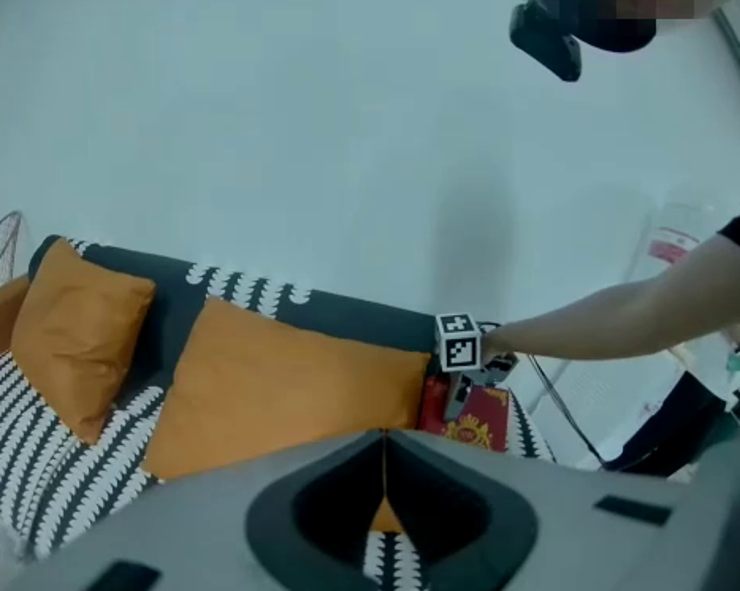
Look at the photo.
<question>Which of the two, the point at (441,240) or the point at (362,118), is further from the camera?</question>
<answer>The point at (441,240).</answer>
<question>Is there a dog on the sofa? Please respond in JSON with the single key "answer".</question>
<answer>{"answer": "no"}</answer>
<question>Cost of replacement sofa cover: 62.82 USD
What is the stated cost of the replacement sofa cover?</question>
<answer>62.82 USD</answer>
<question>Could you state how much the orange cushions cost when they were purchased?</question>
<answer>The purchase price of the cushions cannot be determined from the photo.</answer>
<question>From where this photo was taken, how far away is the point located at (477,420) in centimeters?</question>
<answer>39.0 cm.</answer>
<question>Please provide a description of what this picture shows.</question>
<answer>The picture shows a sofa with a black-and-white patterned cover and orange cushions against a pale wall, while a person's arm at the right holds a device bearing a cube with black-and-white markers.</answer>
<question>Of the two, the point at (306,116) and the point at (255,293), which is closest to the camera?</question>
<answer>The point at (306,116).</answer>
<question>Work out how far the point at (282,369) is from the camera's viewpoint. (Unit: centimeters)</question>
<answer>41.3 cm.</answer>
